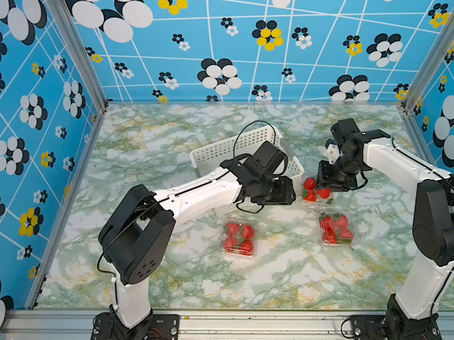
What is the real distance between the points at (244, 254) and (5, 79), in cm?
72.3
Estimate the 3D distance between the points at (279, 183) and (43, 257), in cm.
70.8
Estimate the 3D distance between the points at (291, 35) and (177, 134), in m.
0.52
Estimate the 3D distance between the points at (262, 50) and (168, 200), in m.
0.72
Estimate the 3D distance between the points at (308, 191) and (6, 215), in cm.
78.5
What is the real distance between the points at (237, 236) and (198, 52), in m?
0.61
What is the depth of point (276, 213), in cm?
94.7
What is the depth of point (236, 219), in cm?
93.7
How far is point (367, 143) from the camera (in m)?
0.68
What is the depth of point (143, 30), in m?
1.03
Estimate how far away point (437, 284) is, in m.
0.56
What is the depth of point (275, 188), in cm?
77.0
